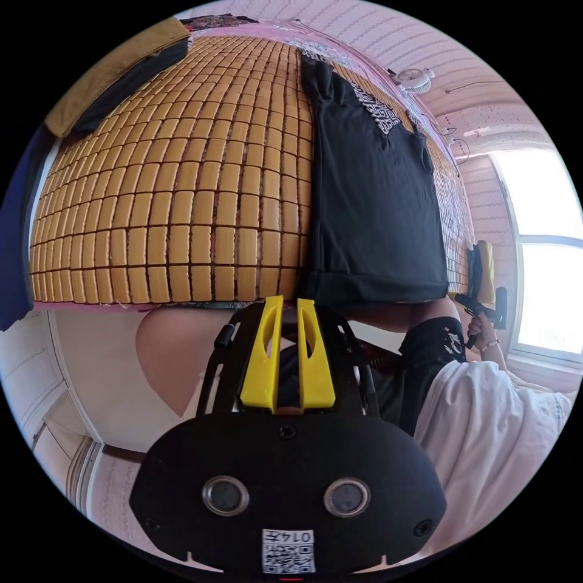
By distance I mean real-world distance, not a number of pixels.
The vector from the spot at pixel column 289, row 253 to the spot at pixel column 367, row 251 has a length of 120 mm.
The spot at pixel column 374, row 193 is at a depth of 234 mm.
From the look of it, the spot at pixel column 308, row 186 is 190 mm from the camera.
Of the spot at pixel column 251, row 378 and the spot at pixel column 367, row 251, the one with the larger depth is the spot at pixel column 367, row 251.
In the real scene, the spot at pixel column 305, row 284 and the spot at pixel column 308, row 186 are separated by 125 mm, point to point.
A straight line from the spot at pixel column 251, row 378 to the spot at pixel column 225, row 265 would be 125 mm long.
